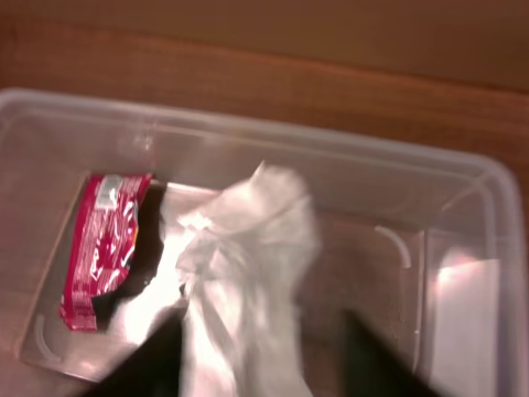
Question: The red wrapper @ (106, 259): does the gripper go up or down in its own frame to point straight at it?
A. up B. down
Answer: B

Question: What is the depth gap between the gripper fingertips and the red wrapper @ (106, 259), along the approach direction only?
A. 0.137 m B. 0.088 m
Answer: A

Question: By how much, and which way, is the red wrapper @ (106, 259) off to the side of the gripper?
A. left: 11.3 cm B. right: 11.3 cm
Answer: A

